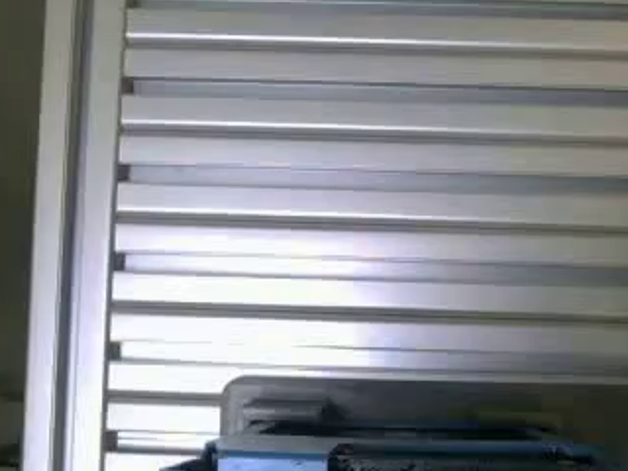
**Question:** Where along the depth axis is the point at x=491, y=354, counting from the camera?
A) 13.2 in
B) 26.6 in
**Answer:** A

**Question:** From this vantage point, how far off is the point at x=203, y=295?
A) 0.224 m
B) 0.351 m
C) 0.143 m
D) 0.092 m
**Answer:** B

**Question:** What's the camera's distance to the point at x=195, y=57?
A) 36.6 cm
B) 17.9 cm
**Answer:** A

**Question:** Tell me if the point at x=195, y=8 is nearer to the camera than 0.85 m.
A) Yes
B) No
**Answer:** A

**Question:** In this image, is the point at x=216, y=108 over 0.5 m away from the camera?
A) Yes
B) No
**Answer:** B

